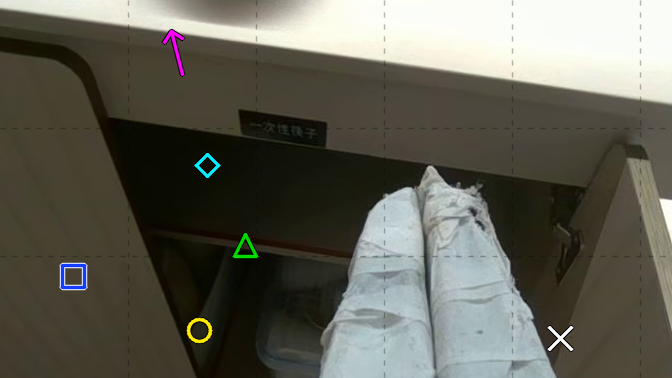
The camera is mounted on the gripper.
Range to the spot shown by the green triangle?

Roughly 84.6 centimeters from the viewpoint.

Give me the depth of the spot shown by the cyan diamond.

The camera is 90.3 centimeters from the spot shown by the cyan diamond.

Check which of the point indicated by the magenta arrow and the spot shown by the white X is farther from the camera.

The spot shown by the white X.

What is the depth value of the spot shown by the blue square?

Looks like 72.6 centimeters.

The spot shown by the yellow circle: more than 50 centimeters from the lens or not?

yes

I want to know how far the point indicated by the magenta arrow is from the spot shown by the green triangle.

Approximately 45.3 centimeters.

